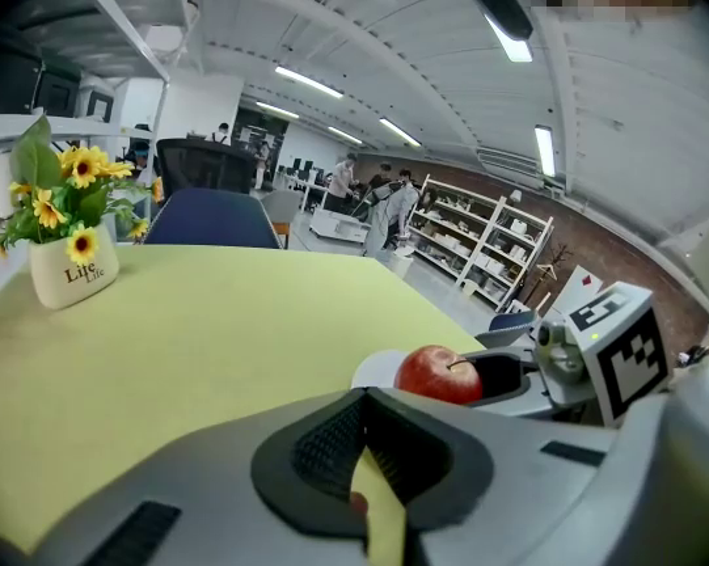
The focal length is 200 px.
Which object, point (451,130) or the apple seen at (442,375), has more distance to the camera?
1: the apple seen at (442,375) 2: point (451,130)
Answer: 2
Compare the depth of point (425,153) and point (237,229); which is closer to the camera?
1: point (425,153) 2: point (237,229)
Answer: 2
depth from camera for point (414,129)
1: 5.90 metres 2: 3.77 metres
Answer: 2
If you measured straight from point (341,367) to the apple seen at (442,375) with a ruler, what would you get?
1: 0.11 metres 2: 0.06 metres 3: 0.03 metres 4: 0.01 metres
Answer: 1
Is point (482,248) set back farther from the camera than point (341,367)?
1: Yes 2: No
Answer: 1
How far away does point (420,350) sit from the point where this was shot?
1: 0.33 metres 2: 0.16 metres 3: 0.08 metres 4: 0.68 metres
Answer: 2
